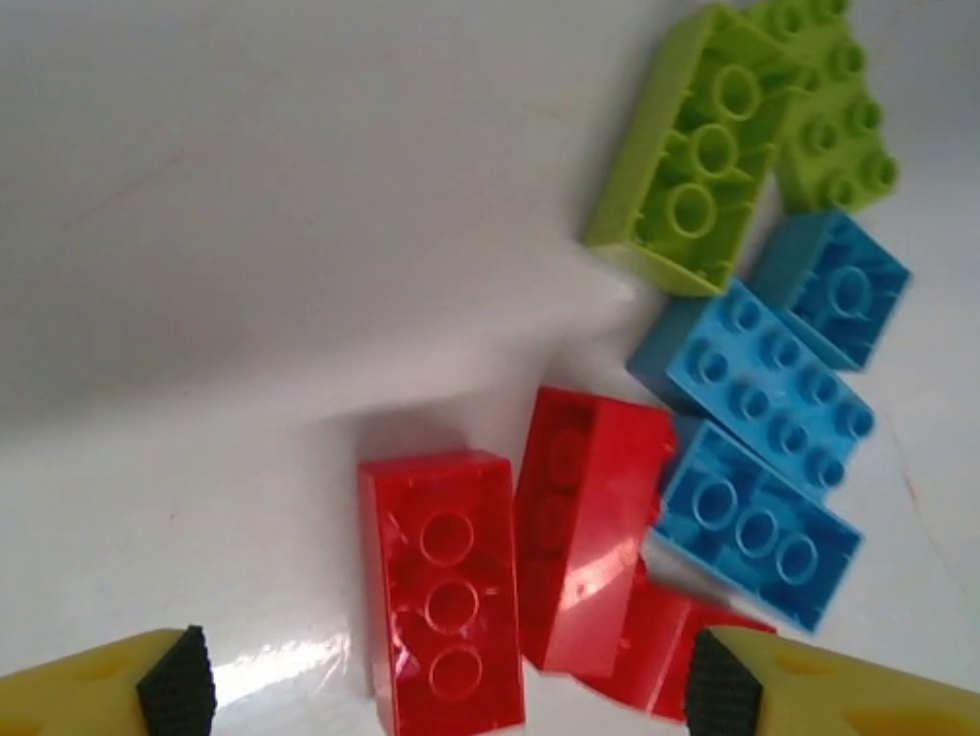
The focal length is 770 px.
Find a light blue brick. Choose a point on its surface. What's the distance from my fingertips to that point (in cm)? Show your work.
Where the fingertips would meet: at (446, 665), depth: about 9.4 cm
Light blue brick: at (718, 358), depth: about 18.9 cm
Forward = object depth - fingertip depth = 18.9 - 9.4 = 9.5 cm
Right of the fingertips: about 6.9 cm
Down from the fingertips: about -4.1 cm
Total distance = sqrt(forward^2 + right^2 + down^2) = sqrt(9.5^2 + 6.9^2 + (-4.1)^2) = 12.4 cm
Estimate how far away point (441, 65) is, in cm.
18.3
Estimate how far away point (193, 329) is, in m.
0.169
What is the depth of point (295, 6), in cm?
17.1
